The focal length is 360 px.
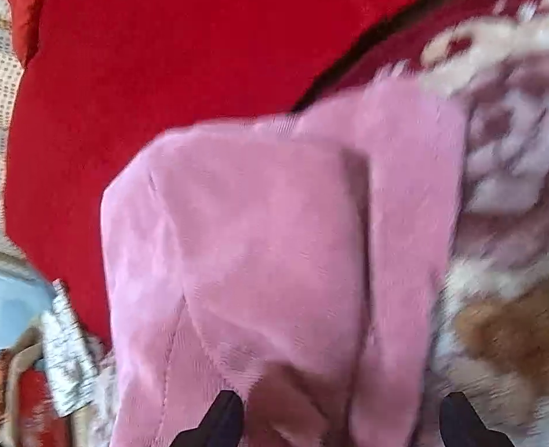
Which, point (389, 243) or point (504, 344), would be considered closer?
point (504, 344)

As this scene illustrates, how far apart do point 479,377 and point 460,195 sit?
0.259 feet

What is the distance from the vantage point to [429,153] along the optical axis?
145 millimetres

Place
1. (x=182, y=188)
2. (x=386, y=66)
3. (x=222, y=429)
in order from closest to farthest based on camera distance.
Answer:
(x=222, y=429) < (x=182, y=188) < (x=386, y=66)

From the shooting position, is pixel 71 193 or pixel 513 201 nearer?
pixel 513 201

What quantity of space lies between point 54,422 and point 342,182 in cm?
114.3

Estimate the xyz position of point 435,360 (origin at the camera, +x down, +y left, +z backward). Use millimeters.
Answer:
(50, -60, -117)

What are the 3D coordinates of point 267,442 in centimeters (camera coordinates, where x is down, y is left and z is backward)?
(7.6, 0.5, -10.9)

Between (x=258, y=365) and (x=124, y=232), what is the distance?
14.1 cm

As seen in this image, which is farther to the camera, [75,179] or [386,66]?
[75,179]

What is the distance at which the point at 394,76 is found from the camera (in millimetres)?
229

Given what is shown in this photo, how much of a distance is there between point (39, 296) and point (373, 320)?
1.596 meters

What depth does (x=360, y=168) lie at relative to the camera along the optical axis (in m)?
0.155

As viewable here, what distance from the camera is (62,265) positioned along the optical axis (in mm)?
813

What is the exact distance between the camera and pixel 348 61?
30.6 cm

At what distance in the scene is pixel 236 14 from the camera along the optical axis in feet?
1.101

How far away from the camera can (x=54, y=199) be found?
68.4 cm

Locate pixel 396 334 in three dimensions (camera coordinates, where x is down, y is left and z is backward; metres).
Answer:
(0.042, -0.047, -0.126)

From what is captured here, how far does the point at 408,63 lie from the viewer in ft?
0.732

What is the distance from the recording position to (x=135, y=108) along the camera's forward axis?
1.534ft

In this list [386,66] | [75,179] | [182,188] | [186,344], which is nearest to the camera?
[186,344]

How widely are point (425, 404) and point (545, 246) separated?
0.247ft

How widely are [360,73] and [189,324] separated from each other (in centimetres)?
23.4
